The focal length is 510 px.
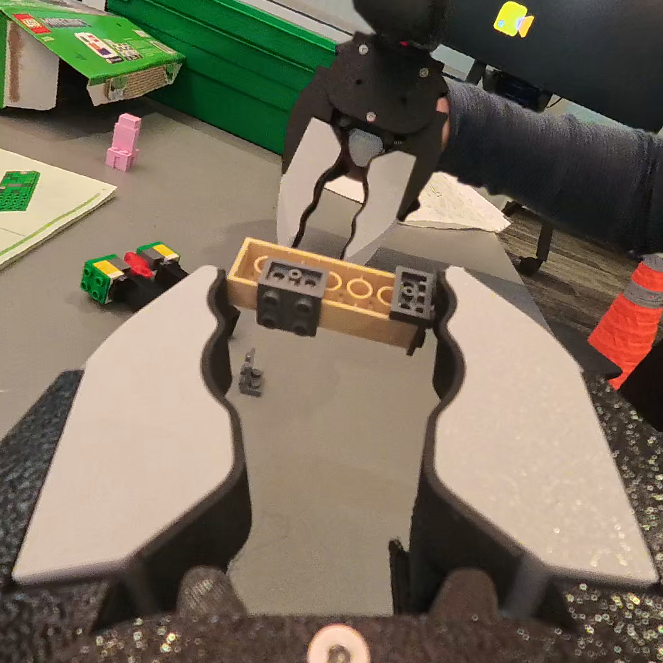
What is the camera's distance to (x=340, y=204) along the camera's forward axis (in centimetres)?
52.9

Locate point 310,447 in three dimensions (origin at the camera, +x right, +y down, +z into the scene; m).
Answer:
(-0.010, 0.049, 0.227)

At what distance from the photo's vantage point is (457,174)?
0.420 meters

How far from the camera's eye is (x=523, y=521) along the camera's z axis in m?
0.068

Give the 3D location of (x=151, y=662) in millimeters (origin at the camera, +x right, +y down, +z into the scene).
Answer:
(-17, 32, 51)

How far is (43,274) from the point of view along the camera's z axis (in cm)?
25.8

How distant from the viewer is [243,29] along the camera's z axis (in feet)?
1.740

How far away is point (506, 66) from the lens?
2.531 m

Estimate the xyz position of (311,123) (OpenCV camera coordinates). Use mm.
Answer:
(-13, -135, 317)

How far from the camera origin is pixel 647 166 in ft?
1.287

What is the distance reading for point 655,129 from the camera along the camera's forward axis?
2.604m

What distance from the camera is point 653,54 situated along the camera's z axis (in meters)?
2.442
